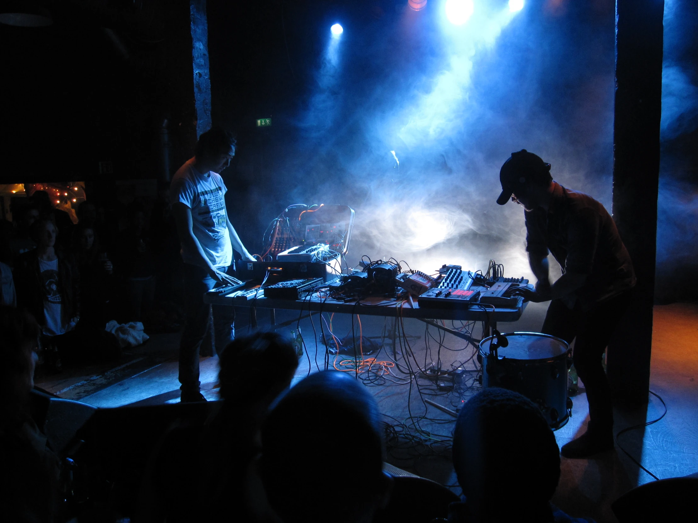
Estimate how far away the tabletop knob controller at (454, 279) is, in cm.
306.1
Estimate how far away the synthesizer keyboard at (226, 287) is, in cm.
333.0
